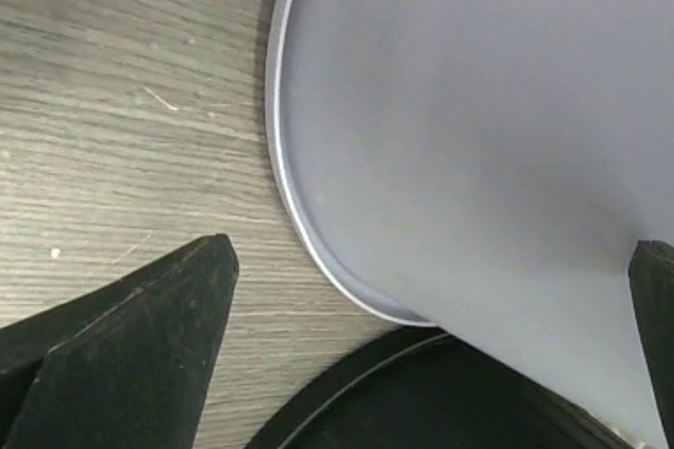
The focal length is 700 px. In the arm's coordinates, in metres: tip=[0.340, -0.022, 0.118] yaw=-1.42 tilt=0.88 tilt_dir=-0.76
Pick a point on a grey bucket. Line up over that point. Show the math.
Grey bucket: pixel (600, 7)
Spot straight below the gripper: (203, 136)
Error right in the image ≈ 0.041 m
Error up in the image ≈ 0.049 m
Image right, in the arm's axes = (cos(yaw), sin(yaw)) = (cos(-1.42), sin(-1.42)) = (0.150, -0.989)
Image up, in the arm's axes = (-sin(yaw), cos(yaw)) = (0.989, 0.150)
Move = error right × image right + error up × image up = 0.041 × (0.150, -0.989) + 0.049 × (0.989, 0.150) = (0.055, -0.033) m
Target = tip + move = (0.340, -0.022) + (0.055, -0.033) = (0.395, -0.055) m
Distance to move = √(0.055² + (-0.033)²) = 0.064 m
Lined up to begin with (within 0.02 m)? 0.064 ≥ 0.02, so no
